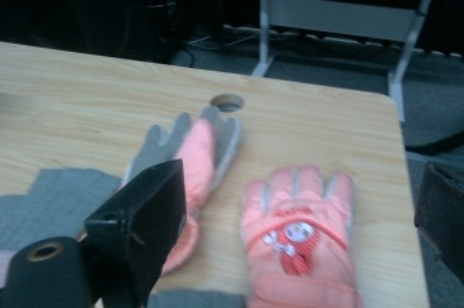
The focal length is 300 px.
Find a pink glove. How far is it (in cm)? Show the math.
Pixel: (296, 221)
Edge pixels: (246, 248), (350, 245)
Size in the image = sqrt((350 - 246)**2 + (248 - 245)**2) = 104 px
True size ~ 8.4 cm
Depth = focal length * true size / size in the image = 300 * 8.4 / 104 = 24.2 cm
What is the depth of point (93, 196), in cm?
29.6
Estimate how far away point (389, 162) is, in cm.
36.3
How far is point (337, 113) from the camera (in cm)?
42.9
